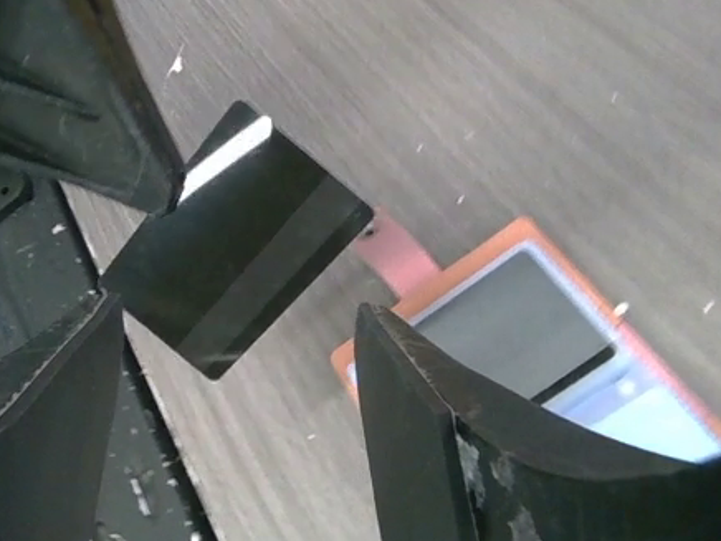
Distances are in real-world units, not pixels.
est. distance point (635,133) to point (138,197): 8.5 in.
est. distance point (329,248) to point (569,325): 4.9 in.
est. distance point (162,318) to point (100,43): 3.4 in.
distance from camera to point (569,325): 11.6 in.
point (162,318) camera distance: 8.8 in.
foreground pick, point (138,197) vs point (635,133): Point (138,197).
